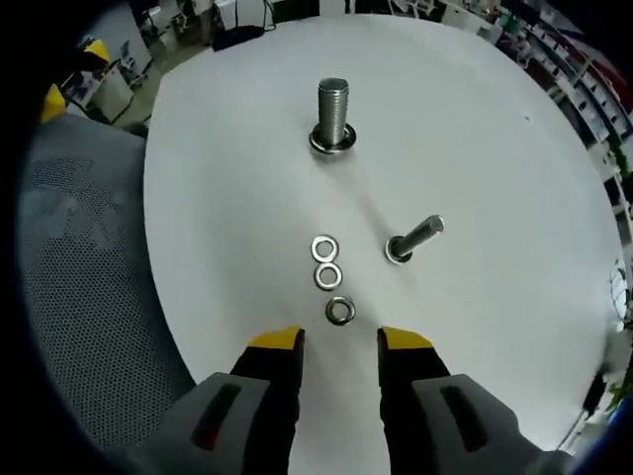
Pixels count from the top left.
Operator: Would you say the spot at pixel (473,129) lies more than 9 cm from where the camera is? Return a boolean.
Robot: True
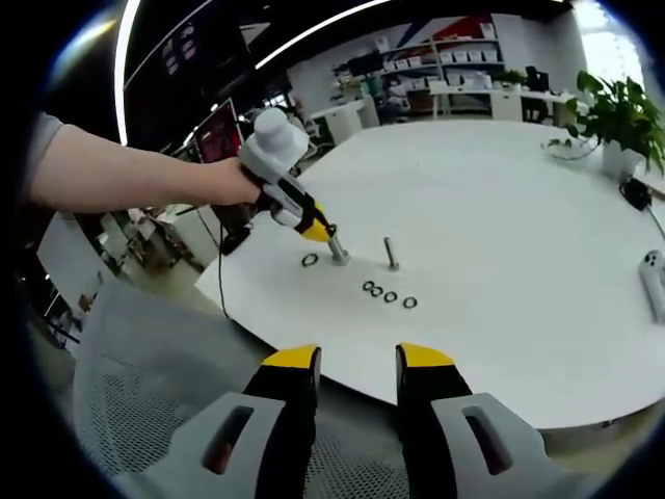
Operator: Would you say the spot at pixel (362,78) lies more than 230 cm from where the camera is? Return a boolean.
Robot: True
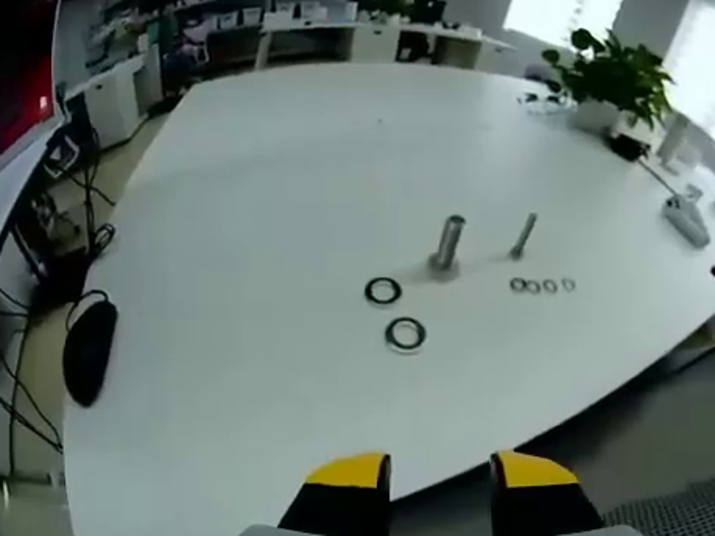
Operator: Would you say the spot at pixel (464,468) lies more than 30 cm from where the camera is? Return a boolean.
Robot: False
